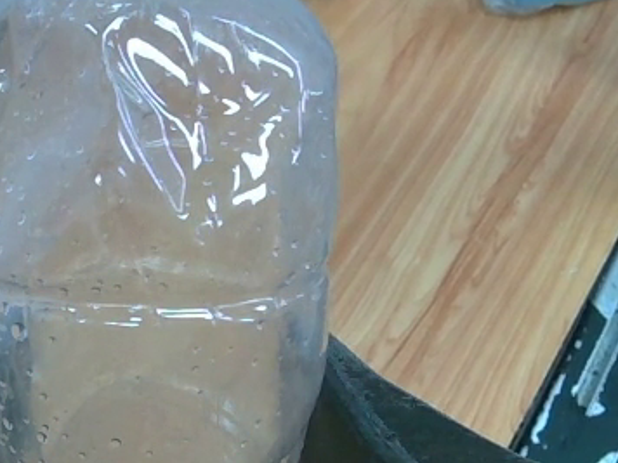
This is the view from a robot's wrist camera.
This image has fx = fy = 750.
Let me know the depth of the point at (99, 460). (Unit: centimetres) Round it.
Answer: Maybe 8 cm.
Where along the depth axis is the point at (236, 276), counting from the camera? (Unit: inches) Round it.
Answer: Approximately 3 in.
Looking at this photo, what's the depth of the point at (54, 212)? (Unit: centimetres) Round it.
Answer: I'd say 7 cm.
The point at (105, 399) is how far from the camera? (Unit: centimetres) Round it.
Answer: Its depth is about 8 cm.
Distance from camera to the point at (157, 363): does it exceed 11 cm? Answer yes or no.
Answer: no
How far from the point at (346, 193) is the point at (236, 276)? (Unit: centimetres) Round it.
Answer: Looks like 37 cm.
